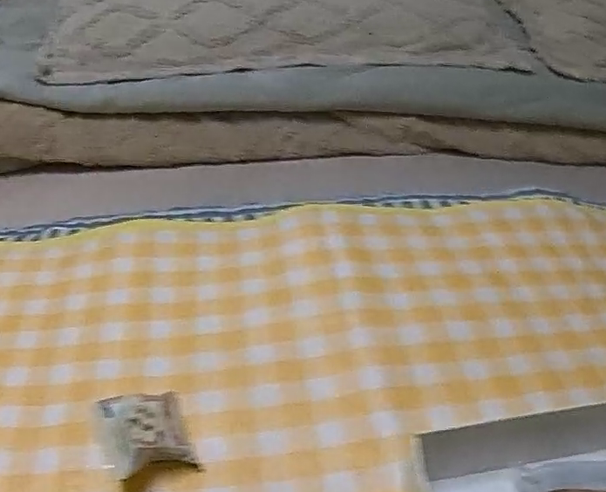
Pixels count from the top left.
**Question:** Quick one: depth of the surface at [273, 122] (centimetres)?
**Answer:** 73.2 cm.

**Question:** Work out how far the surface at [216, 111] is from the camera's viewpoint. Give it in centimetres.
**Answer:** 72.5 cm.

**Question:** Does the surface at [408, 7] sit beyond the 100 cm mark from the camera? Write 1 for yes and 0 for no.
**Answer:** 0

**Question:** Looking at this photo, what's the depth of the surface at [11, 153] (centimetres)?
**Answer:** 70.0 cm.

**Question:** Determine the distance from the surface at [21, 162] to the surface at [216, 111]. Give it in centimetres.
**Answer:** 28.4 cm.

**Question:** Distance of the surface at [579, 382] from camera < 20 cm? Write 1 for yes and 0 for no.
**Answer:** 0

